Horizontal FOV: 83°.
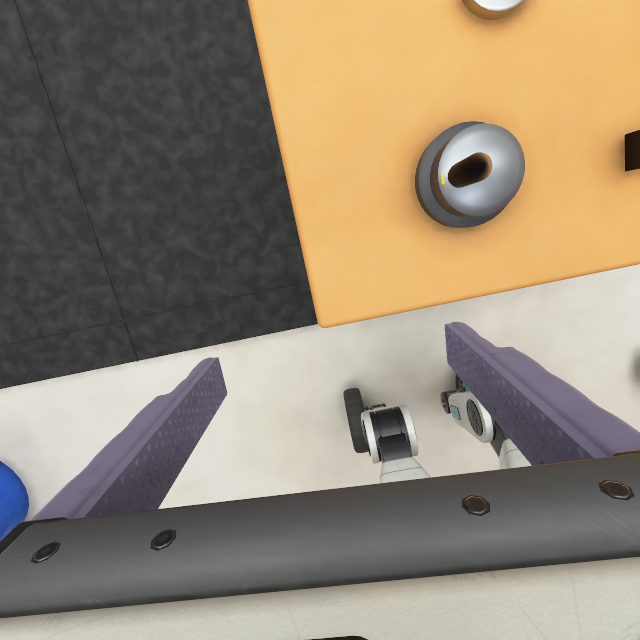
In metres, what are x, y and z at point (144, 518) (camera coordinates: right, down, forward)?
(-0.037, 0.041, 0.075)

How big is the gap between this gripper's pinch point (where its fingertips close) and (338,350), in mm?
1052

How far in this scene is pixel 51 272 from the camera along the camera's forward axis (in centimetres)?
117.8

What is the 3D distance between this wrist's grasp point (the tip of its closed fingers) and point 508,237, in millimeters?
289

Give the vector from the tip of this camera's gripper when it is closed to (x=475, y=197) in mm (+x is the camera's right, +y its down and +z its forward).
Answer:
(136, -136, 123)

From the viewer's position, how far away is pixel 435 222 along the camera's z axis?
1.258 feet

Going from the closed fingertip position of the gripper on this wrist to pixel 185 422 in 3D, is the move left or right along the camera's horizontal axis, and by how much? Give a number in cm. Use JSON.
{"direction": "left", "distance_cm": 6.6}

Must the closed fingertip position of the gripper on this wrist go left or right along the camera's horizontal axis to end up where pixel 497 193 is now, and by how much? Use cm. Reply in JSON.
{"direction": "right", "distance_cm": 15.6}

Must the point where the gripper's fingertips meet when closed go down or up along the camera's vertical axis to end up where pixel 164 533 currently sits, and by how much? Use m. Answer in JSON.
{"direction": "down", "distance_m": 0.018}

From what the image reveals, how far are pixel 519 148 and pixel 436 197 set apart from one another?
0.261 ft

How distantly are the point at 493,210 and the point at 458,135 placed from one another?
75 mm

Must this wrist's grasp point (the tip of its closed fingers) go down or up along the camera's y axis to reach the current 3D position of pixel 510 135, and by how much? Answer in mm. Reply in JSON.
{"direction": "up", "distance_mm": 188}

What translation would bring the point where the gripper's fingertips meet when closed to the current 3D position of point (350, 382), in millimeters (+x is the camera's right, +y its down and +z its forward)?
(102, 200, 1074)

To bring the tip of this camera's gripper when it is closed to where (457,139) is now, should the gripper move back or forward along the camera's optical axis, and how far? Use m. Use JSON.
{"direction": "forward", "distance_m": 0.116}

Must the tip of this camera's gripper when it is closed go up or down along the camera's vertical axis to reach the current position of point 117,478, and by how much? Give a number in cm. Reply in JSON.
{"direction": "down", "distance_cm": 2.5}

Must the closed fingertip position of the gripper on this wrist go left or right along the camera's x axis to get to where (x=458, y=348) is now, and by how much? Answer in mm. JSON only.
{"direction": "right", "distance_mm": 62}

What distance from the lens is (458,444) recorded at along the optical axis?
1.337 m

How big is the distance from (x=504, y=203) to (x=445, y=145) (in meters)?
0.077

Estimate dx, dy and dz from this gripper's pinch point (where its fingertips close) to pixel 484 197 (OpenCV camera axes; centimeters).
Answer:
(14.4, -13.6, 12.3)

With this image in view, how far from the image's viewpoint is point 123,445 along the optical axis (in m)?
0.126
